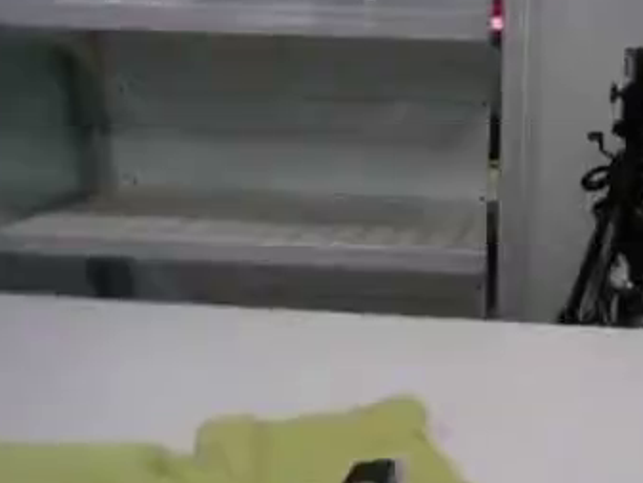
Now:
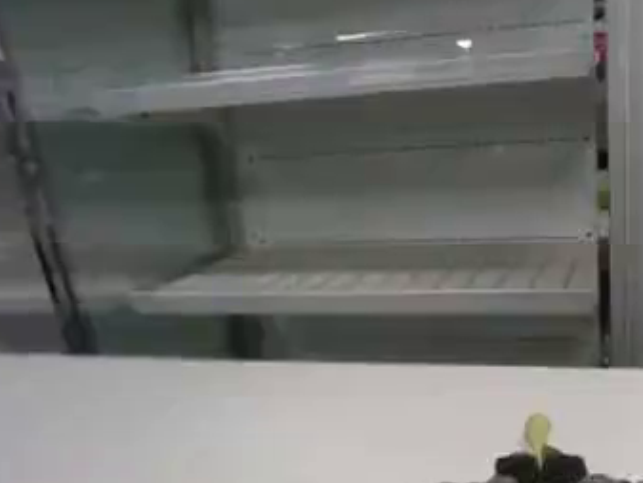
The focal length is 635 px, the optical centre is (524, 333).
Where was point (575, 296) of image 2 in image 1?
[466, 258]
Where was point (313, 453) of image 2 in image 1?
[195, 392]
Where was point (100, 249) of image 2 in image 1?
out of view
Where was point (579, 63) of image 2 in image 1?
[477, 27]
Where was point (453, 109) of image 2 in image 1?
[348, 60]
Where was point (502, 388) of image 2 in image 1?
[387, 337]
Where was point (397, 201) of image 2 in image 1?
[286, 150]
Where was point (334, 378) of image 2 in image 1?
[217, 323]
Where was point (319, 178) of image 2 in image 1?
[201, 119]
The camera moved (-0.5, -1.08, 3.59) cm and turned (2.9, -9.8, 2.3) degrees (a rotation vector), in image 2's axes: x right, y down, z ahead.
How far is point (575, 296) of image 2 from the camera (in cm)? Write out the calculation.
Same point in image 1: (466, 258)
Lens distortion: small
Without the rotation = (466, 258) rotated by (-2.9, 9.8, -2.3) degrees = (573, 291)
Disparity in y = 291 - 296 = -5 px, too small to triangulate
Depth by eye ~ 101.2 cm
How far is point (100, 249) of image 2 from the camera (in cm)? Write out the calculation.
Same point in image 1: out of view, so can't triangulate
Depth by eye ~ 116.0 cm
